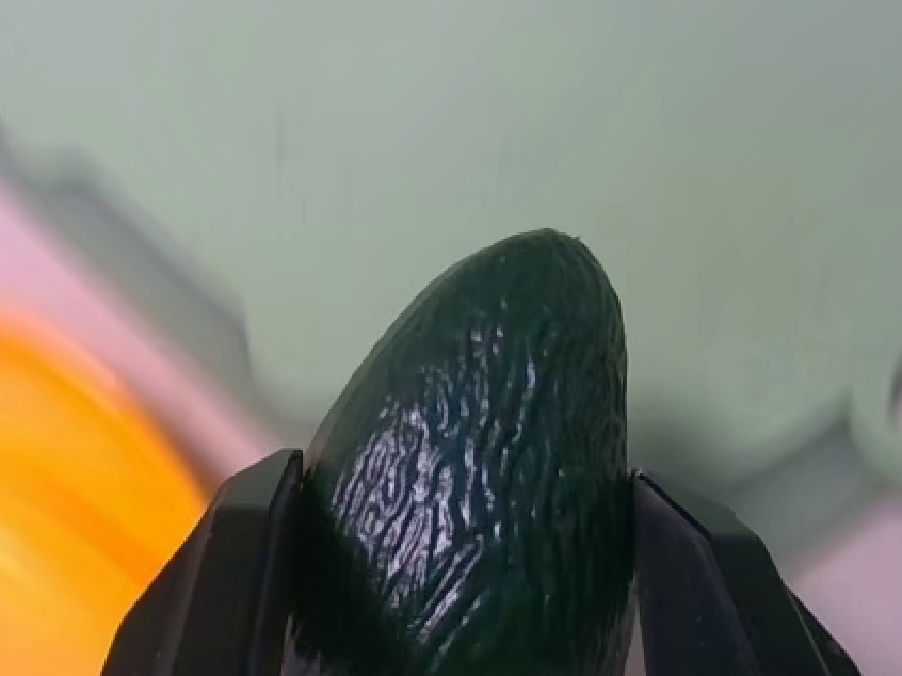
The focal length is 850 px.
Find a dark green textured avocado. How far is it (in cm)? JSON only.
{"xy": [457, 649], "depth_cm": 10.5}
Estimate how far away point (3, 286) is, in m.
0.246
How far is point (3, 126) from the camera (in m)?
0.239
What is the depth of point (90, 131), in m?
0.229
